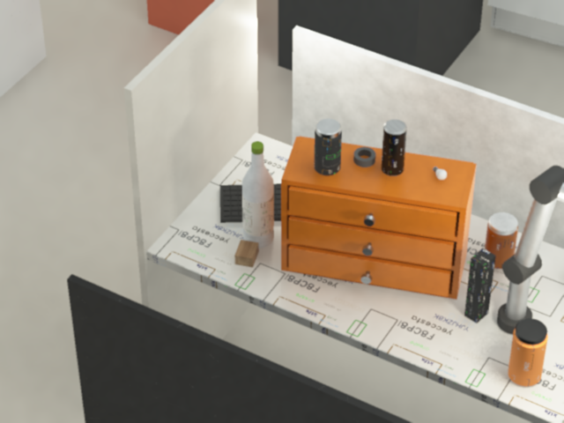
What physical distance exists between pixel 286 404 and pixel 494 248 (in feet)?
2.249

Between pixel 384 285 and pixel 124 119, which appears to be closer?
pixel 384 285

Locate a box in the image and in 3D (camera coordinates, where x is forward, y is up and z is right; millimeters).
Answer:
(479, 285), at (3736, -171, 455)

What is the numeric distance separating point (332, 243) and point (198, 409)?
0.498 m

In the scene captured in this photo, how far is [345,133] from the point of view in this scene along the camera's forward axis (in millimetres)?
4492

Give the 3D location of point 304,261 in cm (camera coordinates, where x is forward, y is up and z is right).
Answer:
(389.2, -11.9, 5.4)

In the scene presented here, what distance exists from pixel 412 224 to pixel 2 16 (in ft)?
6.768

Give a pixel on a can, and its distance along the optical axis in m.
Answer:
(394, 147), 3.688 m

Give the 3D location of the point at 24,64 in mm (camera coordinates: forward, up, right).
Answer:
(5482, 495, -869)

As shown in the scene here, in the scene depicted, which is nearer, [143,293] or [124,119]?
[143,293]

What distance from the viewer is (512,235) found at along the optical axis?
3878mm

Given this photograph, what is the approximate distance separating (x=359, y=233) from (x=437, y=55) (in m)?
1.730

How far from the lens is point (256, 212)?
12.874ft

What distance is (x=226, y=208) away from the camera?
4.085 meters

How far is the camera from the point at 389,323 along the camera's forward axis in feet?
12.527

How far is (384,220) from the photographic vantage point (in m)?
3.742

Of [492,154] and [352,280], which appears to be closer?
[352,280]

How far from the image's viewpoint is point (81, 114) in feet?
17.600

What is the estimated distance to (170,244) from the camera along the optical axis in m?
4.014
